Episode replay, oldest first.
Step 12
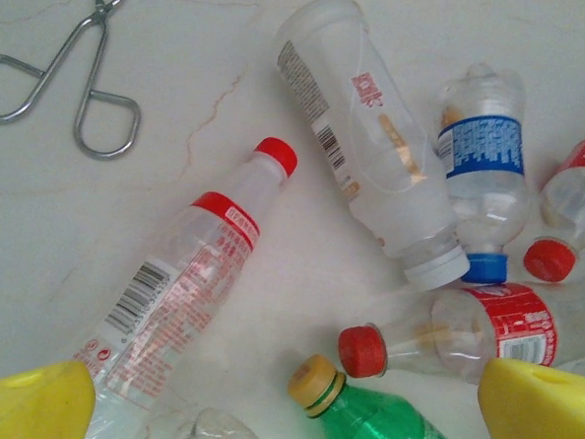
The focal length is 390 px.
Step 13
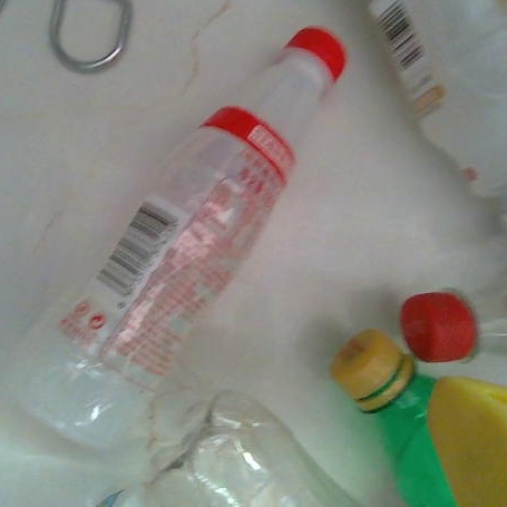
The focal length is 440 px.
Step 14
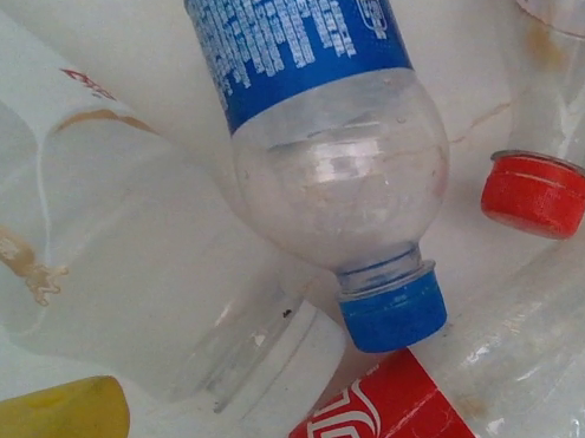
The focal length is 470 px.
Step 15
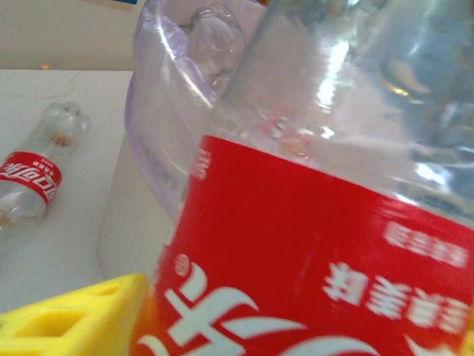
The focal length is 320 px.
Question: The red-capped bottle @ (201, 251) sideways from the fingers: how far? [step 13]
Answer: 2 millimeters left

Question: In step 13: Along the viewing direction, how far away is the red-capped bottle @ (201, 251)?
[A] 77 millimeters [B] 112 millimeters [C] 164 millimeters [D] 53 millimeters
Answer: [C]

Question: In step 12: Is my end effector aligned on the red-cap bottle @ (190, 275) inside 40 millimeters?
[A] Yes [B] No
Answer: [B]

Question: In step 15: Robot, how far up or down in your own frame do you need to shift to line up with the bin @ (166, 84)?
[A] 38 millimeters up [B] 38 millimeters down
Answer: [A]

